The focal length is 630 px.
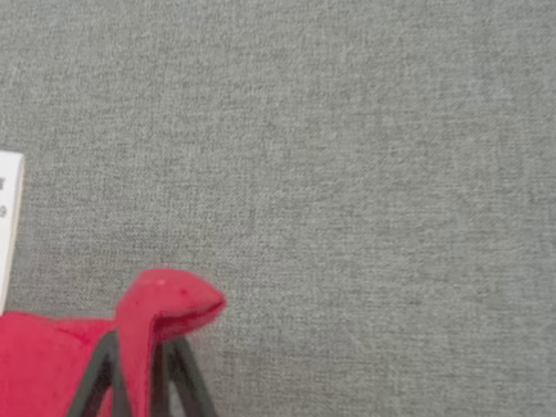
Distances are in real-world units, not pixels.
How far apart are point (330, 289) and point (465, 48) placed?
8.6 cm

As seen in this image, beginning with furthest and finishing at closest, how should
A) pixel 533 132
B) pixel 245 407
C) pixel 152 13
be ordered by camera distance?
pixel 152 13 → pixel 533 132 → pixel 245 407

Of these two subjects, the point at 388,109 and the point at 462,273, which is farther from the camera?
the point at 388,109

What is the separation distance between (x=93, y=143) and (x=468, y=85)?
0.11 m

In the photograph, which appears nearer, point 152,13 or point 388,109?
point 388,109

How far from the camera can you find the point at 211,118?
0.668 feet

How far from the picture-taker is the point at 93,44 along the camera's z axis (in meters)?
0.22

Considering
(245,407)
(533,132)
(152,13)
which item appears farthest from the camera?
(152,13)

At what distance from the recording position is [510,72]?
205 mm

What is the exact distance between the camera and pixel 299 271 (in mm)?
179

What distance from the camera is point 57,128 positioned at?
0.21 m

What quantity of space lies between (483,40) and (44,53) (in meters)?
0.14

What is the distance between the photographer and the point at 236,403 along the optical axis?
163 millimetres

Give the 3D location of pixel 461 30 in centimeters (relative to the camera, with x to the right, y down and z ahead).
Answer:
(5.3, -5.2, 21.4)

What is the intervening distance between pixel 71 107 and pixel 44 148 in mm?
17

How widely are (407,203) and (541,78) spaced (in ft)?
0.18

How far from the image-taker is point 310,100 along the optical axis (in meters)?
0.20

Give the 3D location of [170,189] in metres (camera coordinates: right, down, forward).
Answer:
(-0.033, -0.006, 0.192)

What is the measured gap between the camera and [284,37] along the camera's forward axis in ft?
0.71

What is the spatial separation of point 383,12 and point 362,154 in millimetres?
53

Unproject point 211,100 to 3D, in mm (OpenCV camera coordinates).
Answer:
(-22, -34, 207)

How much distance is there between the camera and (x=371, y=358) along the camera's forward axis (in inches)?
6.61

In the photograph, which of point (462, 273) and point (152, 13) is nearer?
point (462, 273)
